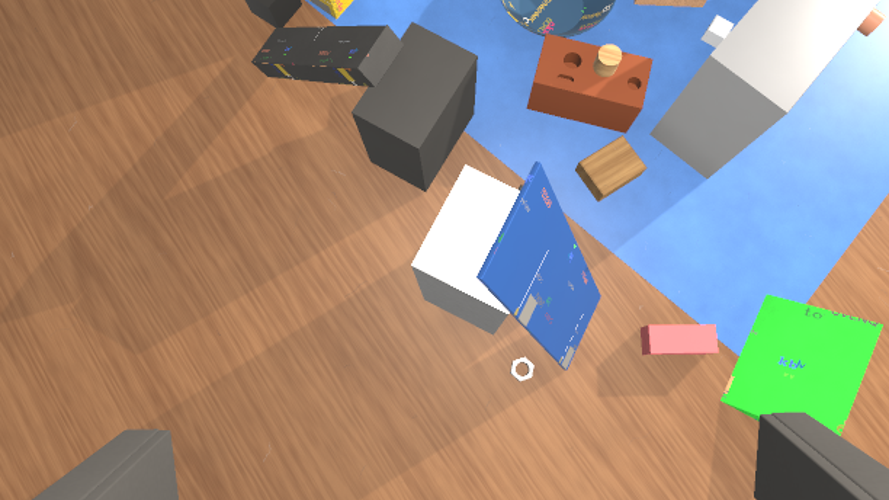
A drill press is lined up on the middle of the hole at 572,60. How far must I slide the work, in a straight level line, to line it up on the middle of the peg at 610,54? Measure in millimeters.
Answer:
30 mm
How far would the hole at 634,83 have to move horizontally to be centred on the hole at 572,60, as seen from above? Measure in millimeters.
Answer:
61 mm
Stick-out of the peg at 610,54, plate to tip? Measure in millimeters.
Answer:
20 mm
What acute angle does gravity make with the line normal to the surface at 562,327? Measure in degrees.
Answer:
66°
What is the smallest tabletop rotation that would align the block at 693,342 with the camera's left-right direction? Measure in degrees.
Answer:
0°
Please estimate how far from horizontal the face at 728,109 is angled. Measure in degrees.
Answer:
90°
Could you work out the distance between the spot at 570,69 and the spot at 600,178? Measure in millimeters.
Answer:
106 mm
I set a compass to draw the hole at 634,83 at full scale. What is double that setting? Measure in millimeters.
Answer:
13 mm
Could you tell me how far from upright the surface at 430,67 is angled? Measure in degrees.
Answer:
90°
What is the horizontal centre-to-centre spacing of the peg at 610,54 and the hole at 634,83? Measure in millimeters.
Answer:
32 mm
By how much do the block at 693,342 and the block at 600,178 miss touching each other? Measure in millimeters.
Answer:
127 mm
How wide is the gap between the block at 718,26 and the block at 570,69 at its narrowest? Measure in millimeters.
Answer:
90 mm
